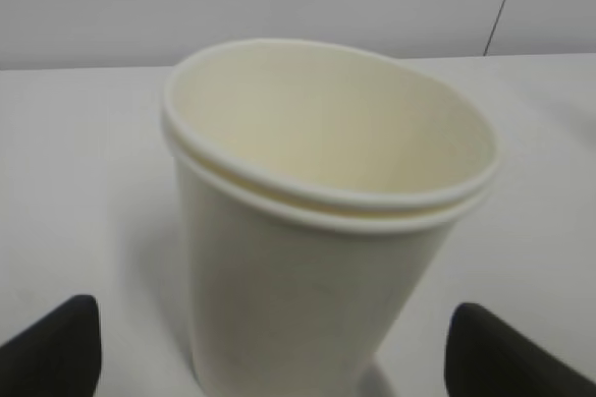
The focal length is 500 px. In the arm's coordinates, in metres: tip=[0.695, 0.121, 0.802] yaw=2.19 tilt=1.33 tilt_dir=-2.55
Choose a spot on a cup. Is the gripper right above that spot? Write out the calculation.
Cup: pixel (329, 162)
Where the gripper would land: (265, 395)
Error right in the picture ~ 0.013 m
Error up in the picture ~ 0.045 m
Picture right, in the arm's axes = (cos(yaw), sin(yaw)) = (cos(2.19), sin(2.19)) = (-0.580, 0.814)
Picture up, in the arm's axes = (-sin(yaw), cos(yaw)) = (-0.814, -0.580)
Move = error right * picture right + error up * picture up = 0.013 * (-0.580, 0.814) + 0.045 * (-0.814, -0.580) = (-0.044, -0.016) m
Target = tip + move = (0.695, 0.121) + (-0.044, -0.016) = (0.651, 0.105) m
Length of the move = sqrt((-0.044)**2 + (-0.016)**2) = 0.047 m
Lined up (within 0.02 m)? 0.047 >= 0.02, so no
